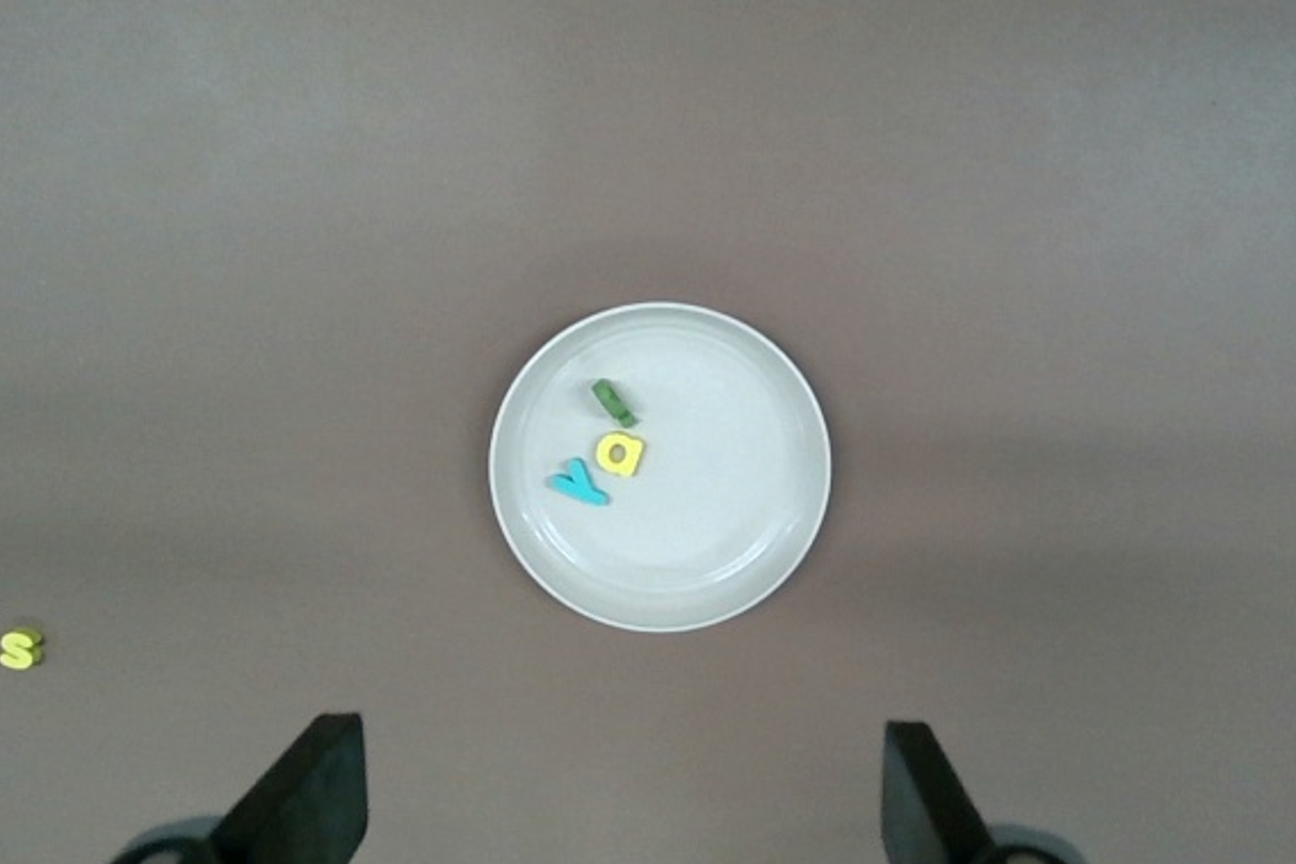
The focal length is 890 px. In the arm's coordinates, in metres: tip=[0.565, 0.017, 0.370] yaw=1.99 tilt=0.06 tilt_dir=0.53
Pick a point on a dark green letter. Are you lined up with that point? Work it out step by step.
Dark green letter: at (612, 404)
Where the gripper would land: (661, 411)
Gap right in the image ~ -0.028 m
Gap up in the image ~ 0.006 m
Image right, in the arm's axes = (cos(yaw), sin(yaw)) = (cos(1.99), sin(1.99)) = (-0.407, 0.913)
Image up, in the arm's axes = (-sin(yaw), cos(yaw)) = (-0.913, -0.407)
Move = gap right * image right + gap up * image up = -0.028 * (-0.407, 0.913) + 0.006 * (-0.913, -0.407) = (0.006, -0.028) m
Target = tip + move = (0.565, 0.017) + (0.006, -0.028) = (0.571, -0.011) m
Length of the move = sqrt(0.006**2 + (-0.028)**2) = 0.029 m
Lined up (within 0.02 m)? 0.029 >= 0.02, so no
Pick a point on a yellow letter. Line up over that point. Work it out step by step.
Yellow letter: at (621, 454)
Where the gripper would land: (661, 411)
Gap right in the image ~ -0.024 m
Gap up in the image ~ -0.025 m
Image right, in the arm's axes = (cos(yaw), sin(yaw)) = (cos(1.99), sin(1.99)) = (-0.407, 0.913)
Image up, in the arm's axes = (-sin(yaw), cos(yaw)) = (-0.913, -0.407)
Move = gap right * image right + gap up * image up = -0.024 * (-0.407, 0.913) + (-0.025) * (-0.913, -0.407) = (0.033, -0.012) m
Target = tip + move = (0.565, 0.017) + (0.033, -0.012) = (0.598, 0.005) m
Length of the move = sqrt(0.033**2 + (-0.012)**2) = 0.035 m
Lined up to begin with (within 0.02 m)? 0.035 >= 0.02, so no
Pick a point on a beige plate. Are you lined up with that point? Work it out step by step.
Beige plate: at (742, 530)
Where the gripper would land: (661, 411)
Gap right in the image ~ 0.048 m
Gap up in the image ~ -0.074 m
Image right, in the arm's axes = (cos(yaw), sin(yaw)) = (cos(1.99), sin(1.99)) = (-0.407, 0.913)
Image up, in the arm's axes = (-sin(yaw), cos(yaw)) = (-0.913, -0.407)
Move = gap right * image right + gap up * image up = 0.048 * (-0.407, 0.913) + (-0.074) * (-0.913, -0.407) = (0.048, 0.074) m
Target = tip + move = (0.565, 0.017) + (0.048, 0.074) = (0.613, 0.091) m
Length of the move = sqrt(0.048**2 + 0.074**2) = 0.088 m
Lined up (within 0.02 m)? 0.088 >= 0.02, so no
